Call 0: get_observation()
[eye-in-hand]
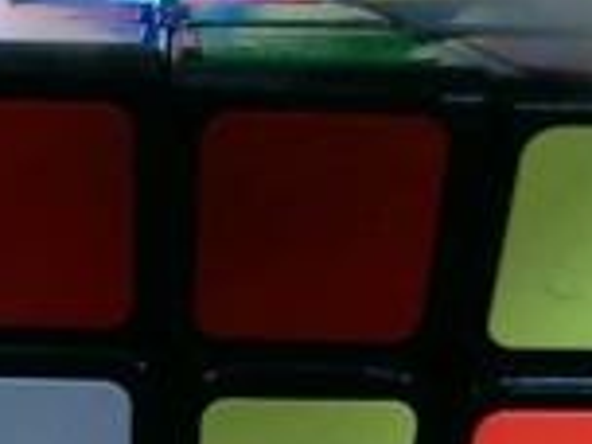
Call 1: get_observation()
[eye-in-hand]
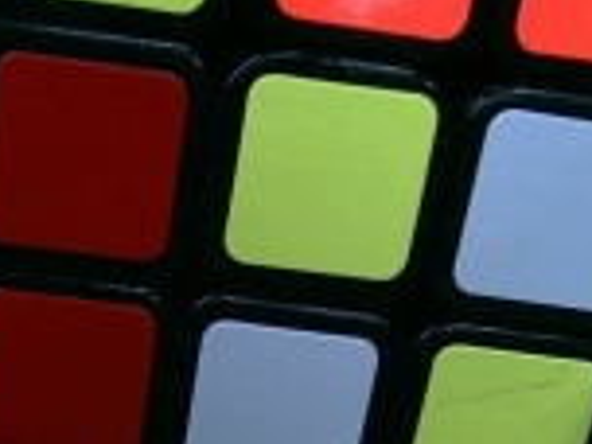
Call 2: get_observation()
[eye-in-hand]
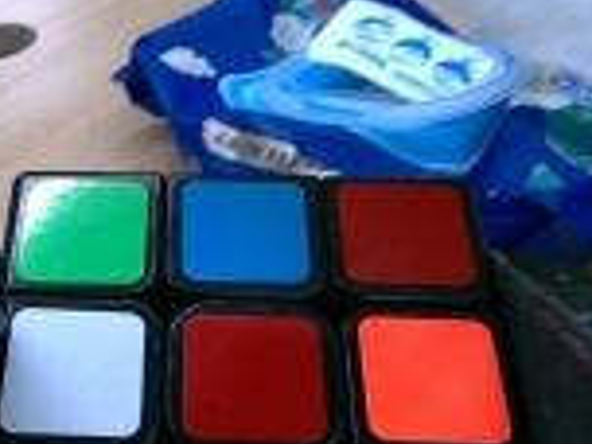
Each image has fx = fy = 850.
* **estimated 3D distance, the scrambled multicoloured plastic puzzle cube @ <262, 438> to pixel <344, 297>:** 2 centimeters.
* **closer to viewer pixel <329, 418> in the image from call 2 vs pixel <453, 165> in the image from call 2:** Pixel <329, 418> in the image from call 2.
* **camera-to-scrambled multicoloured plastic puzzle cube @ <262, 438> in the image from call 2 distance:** 9 centimeters.
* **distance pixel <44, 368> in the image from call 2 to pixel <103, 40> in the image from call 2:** 39 centimeters.
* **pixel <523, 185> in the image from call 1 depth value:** 8 centimeters.
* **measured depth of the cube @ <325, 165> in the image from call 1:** 8 centimeters.
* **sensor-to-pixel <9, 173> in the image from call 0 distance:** 6 centimeters.
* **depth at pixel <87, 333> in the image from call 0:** 6 centimeters.
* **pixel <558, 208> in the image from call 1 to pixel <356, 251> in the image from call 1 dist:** 2 centimeters.
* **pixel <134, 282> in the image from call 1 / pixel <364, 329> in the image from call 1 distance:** 2 centimeters.
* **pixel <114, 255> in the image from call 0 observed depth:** 6 centimeters.
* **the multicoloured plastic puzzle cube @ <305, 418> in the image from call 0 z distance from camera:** 7 centimeters.
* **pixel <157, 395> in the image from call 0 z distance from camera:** 7 centimeters.
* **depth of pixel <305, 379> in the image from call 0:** 7 centimeters.
